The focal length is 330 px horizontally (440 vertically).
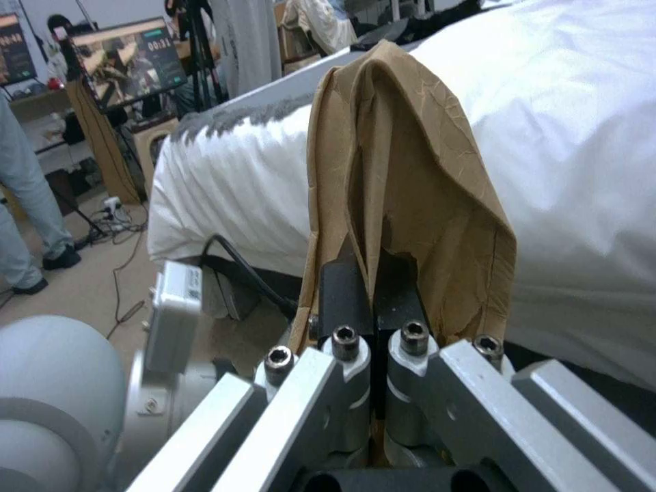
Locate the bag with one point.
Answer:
[411,191]

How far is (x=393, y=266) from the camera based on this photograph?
125mm
